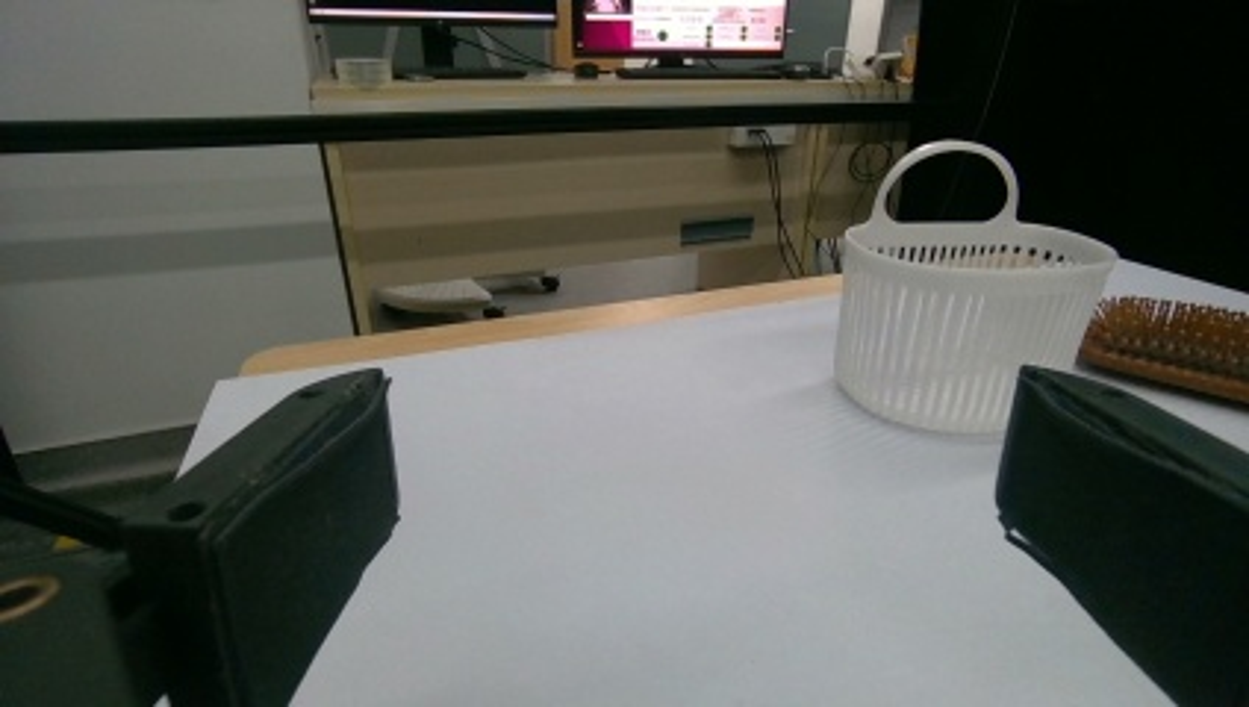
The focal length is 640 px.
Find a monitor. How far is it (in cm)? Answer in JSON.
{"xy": [661, 30], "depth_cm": 171.7}
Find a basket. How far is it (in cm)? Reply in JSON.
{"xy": [970, 296], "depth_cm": 30.4}
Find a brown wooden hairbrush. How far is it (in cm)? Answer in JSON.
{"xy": [1167, 343], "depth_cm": 40.2}
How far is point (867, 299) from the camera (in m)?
0.34
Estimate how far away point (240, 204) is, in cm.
123.8
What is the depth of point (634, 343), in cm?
45.4
